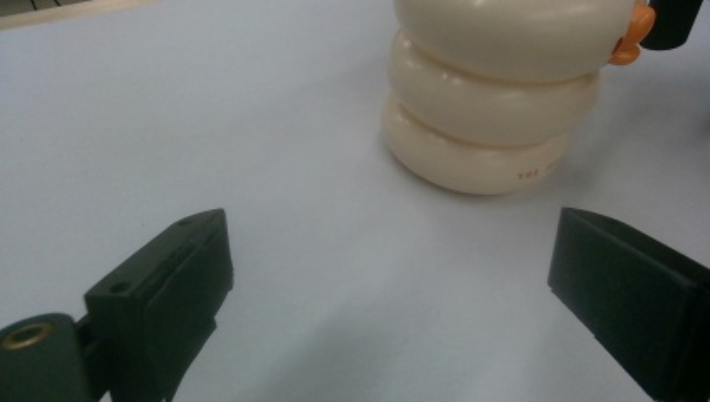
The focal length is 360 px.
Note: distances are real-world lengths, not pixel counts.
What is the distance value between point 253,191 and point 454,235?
4.10 inches

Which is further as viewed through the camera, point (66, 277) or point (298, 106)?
point (298, 106)

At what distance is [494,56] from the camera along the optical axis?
0.441 ft

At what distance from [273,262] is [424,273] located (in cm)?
6.7

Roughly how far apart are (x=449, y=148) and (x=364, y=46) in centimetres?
17.4

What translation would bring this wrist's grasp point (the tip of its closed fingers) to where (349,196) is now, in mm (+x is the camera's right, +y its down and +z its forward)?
(-13, -10, 77)

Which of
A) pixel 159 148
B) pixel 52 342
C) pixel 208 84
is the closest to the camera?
pixel 52 342

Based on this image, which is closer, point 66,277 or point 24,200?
point 66,277

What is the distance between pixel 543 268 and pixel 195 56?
0.279 meters

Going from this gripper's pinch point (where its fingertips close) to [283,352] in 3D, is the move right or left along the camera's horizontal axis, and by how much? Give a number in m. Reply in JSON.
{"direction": "left", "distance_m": 0.037}

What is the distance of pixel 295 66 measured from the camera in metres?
0.278

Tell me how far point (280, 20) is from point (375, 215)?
0.239 metres

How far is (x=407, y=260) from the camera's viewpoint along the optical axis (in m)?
0.166

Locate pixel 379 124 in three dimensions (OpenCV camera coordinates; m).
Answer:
(0.015, -0.049, 0.233)

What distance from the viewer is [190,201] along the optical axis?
0.600 feet

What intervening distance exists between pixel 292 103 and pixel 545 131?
15.7 cm

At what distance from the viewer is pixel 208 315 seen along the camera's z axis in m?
0.081

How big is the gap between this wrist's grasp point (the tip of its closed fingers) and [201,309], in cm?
5.8

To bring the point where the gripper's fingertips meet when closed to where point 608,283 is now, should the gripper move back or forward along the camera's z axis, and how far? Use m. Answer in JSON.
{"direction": "back", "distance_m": 0.045}

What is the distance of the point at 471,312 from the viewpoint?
0.494 ft

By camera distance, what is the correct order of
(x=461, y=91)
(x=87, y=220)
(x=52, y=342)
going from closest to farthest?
(x=52, y=342)
(x=461, y=91)
(x=87, y=220)

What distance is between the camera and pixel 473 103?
15.1cm

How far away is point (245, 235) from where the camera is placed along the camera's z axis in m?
0.171

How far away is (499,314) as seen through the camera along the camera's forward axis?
0.151 meters

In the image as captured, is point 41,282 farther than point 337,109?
No

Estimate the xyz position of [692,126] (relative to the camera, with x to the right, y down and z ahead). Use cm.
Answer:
(23.2, -5.2, 24.9)

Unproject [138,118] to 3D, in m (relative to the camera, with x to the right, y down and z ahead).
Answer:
(-0.136, -0.052, 0.226)
